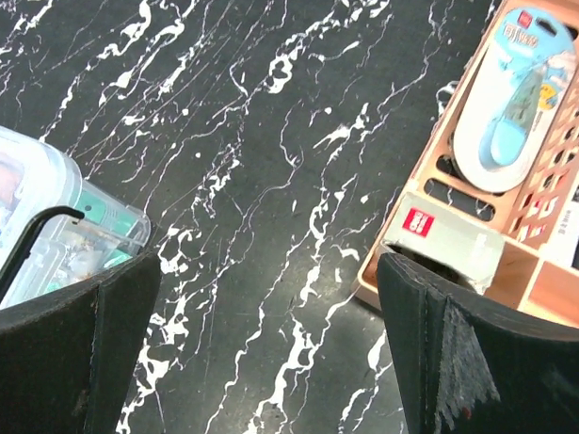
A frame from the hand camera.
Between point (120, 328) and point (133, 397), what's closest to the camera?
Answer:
Point (120, 328)
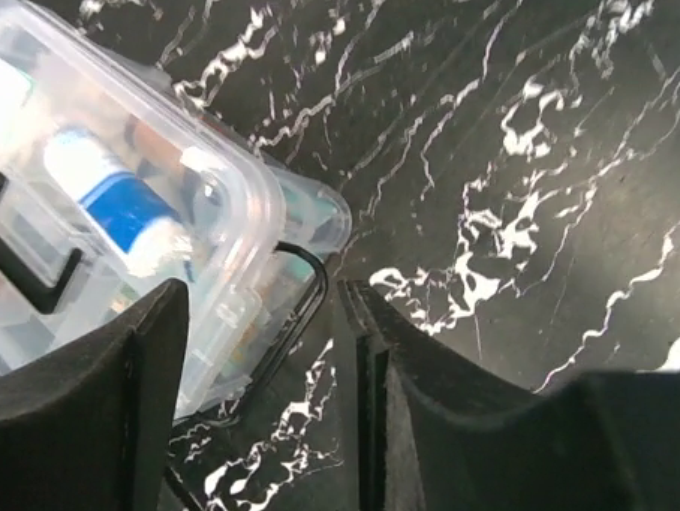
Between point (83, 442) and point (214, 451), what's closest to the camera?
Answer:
Point (83, 442)
